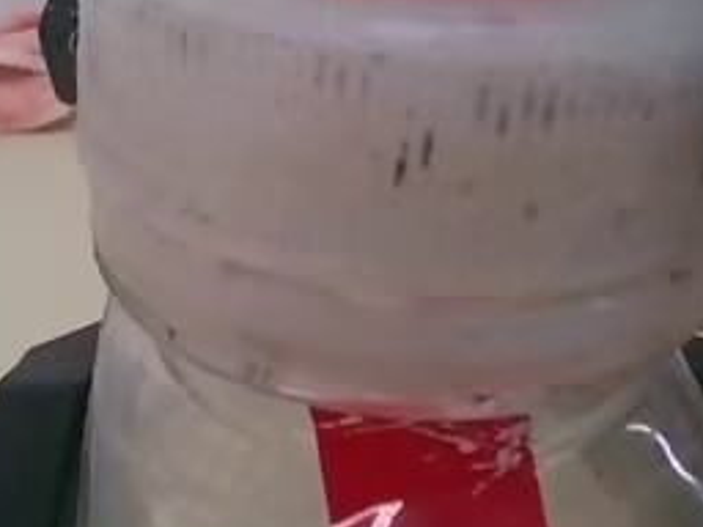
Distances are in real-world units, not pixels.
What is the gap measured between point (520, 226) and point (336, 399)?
14 millimetres

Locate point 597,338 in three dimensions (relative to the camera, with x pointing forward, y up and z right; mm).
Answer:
(59, -4, 13)

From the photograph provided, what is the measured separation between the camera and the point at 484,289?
0.056 m

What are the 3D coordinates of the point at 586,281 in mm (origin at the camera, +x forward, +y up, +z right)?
(58, -1, 12)

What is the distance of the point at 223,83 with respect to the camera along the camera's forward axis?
2.14 inches

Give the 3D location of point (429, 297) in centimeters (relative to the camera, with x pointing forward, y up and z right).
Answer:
(5.6, -0.2, 0.4)

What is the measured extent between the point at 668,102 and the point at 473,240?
1.2 centimetres

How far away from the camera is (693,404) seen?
74 millimetres

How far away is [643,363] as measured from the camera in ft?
0.207

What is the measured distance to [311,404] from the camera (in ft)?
0.198

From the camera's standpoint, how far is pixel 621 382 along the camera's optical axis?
0.063m

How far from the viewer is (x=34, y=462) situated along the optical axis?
0.223ft

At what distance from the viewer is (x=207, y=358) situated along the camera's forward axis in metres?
0.061

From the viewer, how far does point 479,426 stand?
0.198ft
